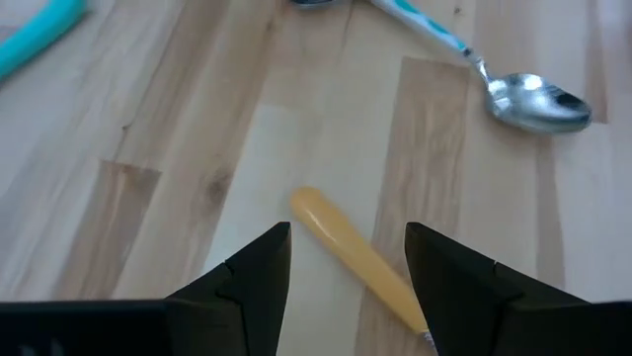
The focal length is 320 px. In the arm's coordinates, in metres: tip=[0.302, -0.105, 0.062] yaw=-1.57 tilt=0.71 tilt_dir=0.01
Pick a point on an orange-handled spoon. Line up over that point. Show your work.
Orange-handled spoon: at (357, 259)
Where the gripper would land: (339, 260)
Gap right in the image ≈ 0.010 m
Gap up in the image ≈ 0.000 m
Image right, in the arm's axes = (cos(yaw), sin(yaw)) = (cos(-1.57), sin(-1.57)) = (0.001, -1.000)
Image up, in the arm's axes = (-sin(yaw), cos(yaw)) = (1.000, 0.001)
Move = gap right * image right + gap up * image up = 0.010 * (0.001, -1.000) + 0.000 * (1.000, 0.001) = (0.000, -0.010) m
Goal = tip + move = (0.302, -0.105) + (0.000, -0.010) = (0.302, -0.115) m
Distance to move = sqrt(0.000^2 + (-0.010)^2) = 0.010 m
Lined up before the move (within 0.02 m)? 0.010 < 0.02, so yes
